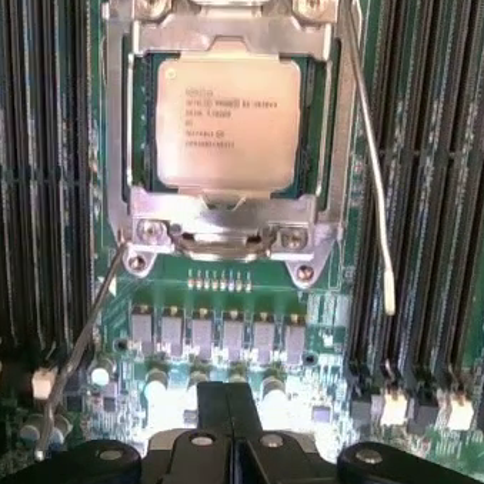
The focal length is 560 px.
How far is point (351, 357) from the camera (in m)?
0.186
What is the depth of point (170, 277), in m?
0.191
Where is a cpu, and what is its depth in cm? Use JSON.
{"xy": [226, 123], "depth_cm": 16.7}
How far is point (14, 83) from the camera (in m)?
0.175
